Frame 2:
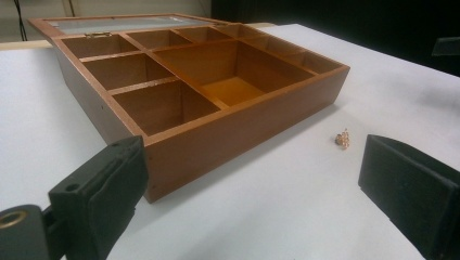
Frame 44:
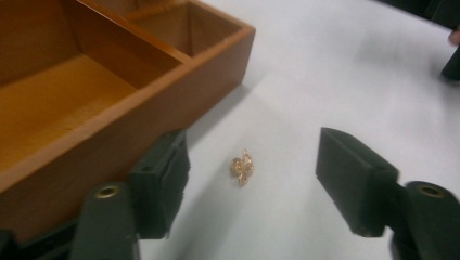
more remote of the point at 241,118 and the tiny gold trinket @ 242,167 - the point at 241,118
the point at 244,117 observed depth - 18.1 centimetres
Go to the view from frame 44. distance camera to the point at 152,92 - 11.2 centimetres
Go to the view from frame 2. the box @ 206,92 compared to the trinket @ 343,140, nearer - the box
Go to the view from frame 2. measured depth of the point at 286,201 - 17.1 centimetres
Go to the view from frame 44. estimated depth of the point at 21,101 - 15.5 centimetres
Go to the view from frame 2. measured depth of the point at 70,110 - 22.1 centimetres
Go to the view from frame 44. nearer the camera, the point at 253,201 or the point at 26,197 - the point at 26,197
